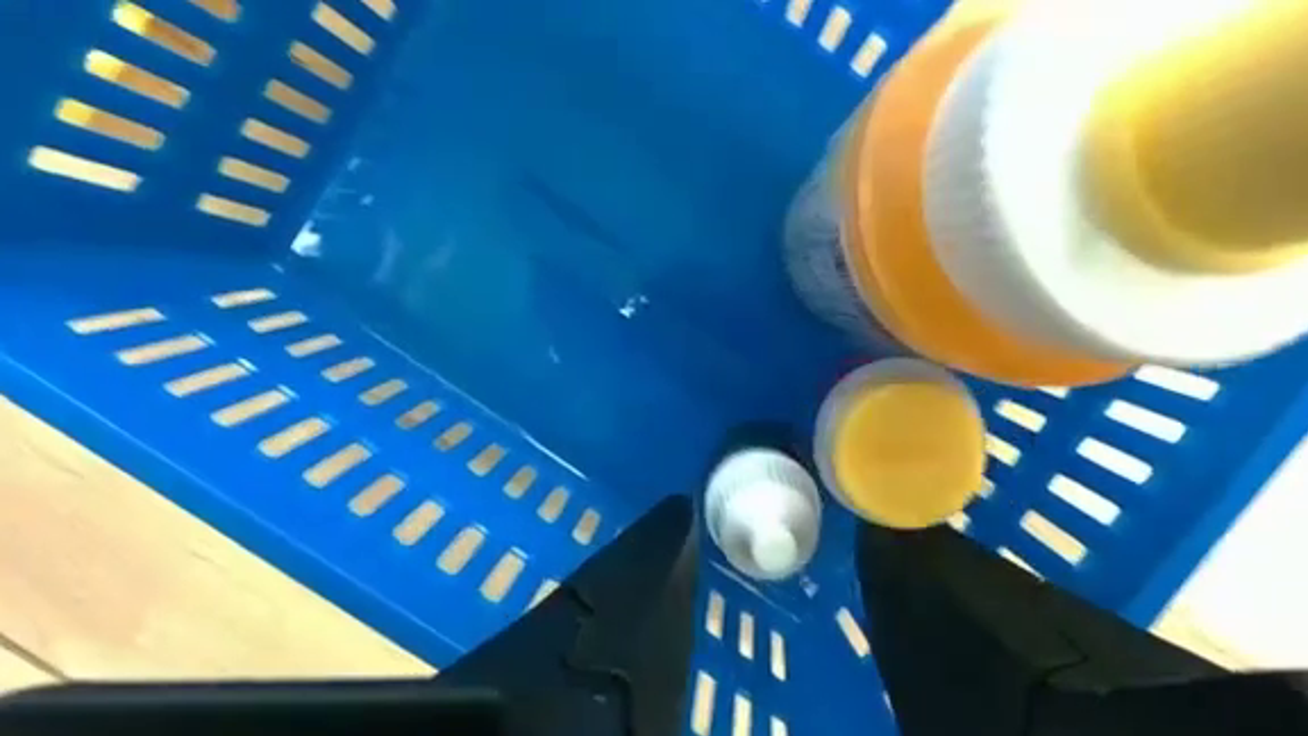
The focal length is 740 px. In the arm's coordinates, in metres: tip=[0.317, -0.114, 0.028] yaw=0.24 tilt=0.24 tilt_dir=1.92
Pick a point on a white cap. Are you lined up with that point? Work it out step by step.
White cap: pixel (764, 503)
Where the gripper would land: (793, 531)
Gap right in the image ≈ -0.005 m
Gap up in the image ≈ 0.006 m
Image right, in the arm's axes = (cos(yaw), sin(yaw)) = (cos(0.24), sin(0.24)) = (0.971, 0.238)
Image up, in the arm's axes = (-sin(yaw), cos(yaw)) = (-0.238, 0.971)
Move = gap right × image right + gap up × image up = -0.005 × (0.971, 0.238) + 0.006 × (-0.238, 0.971) = (-0.006, 0.005) m
New position = tip + move = (0.317, -0.114) + (-0.006, 0.005) = (0.311, -0.109) m
Distance to move = √((-0.006)² + 0.005²) = 0.008 m
Lined up (within 0.02 m)? 0.008 < 0.02, so yes
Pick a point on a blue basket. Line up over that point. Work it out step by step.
Blue basket: pixel (400, 239)
Where the gripper would land: (793, 531)
Gap right in the image ≈ -0.071 m
Gap up in the image ≈ 0.045 m
Image right, in the arm's axes = (cos(yaw), sin(yaw)) = (cos(0.24), sin(0.24)) = (0.971, 0.238)
Image up, in the arm's axes = (-sin(yaw), cos(yaw)) = (-0.238, 0.971)
Move = gap right × image right + gap up × image up = -0.071 × (0.971, 0.238) + 0.045 × (-0.238, 0.971) = (-0.080, 0.027) m
New position = tip + move = (0.317, -0.114) + (-0.080, 0.027) = (0.237, -0.087) m
Distance to move = √((-0.080)² + 0.027²) = 0.084 m
Lined up to begin with (within 0.02 m)? 0.084 ≥ 0.02, so no
